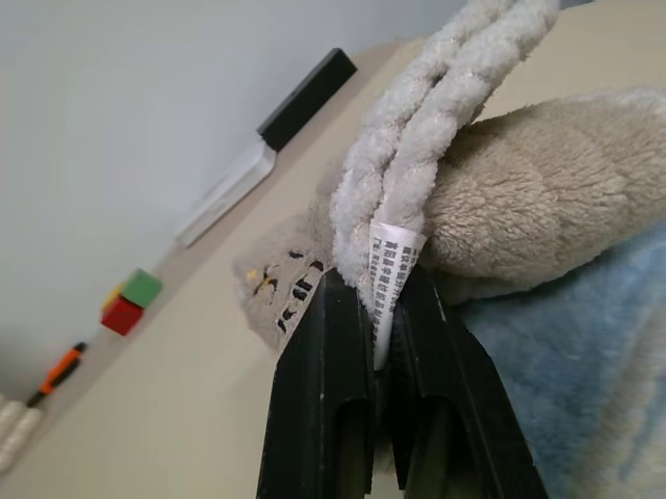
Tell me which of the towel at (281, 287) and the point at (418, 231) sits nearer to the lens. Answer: The point at (418, 231).
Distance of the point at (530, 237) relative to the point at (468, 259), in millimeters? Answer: ~12 mm.
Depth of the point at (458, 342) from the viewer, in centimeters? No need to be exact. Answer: ~7 cm.
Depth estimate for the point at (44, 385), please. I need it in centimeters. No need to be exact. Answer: ~68 cm.
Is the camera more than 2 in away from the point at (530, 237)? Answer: Yes.
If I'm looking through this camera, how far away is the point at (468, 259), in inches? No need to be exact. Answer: ~3 in.
